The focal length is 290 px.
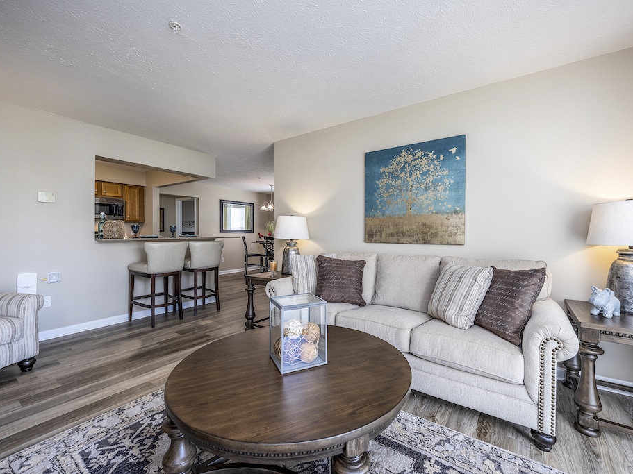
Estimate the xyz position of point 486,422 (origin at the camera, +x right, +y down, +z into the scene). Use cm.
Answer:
(103, 113, 173)

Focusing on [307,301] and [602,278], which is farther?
[602,278]

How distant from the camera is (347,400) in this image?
108cm

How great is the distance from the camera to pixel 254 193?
29.7 ft

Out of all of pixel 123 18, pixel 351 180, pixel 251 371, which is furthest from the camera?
pixel 351 180

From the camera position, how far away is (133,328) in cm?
360

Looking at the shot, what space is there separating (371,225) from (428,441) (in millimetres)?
2051

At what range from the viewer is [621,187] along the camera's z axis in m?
1.99

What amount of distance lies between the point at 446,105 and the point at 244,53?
1831mm

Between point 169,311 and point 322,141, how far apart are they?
3.22 m

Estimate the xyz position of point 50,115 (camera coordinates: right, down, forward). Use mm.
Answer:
(-2832, -1301, 3281)

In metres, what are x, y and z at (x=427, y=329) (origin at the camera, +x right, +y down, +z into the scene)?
(0.75, 0.63, 1.94)

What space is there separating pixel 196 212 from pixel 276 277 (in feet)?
16.3

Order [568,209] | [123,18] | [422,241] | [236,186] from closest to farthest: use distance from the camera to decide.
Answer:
[123,18], [568,209], [422,241], [236,186]

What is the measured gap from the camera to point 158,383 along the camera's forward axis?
227cm

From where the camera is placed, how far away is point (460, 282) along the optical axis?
204cm

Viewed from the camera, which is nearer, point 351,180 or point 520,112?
point 520,112

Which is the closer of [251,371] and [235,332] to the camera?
[251,371]

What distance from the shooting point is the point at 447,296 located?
80.6 inches

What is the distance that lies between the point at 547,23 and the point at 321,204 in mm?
2555

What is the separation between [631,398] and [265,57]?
3523mm

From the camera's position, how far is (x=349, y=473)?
96 centimetres

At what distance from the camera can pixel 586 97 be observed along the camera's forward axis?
208 centimetres
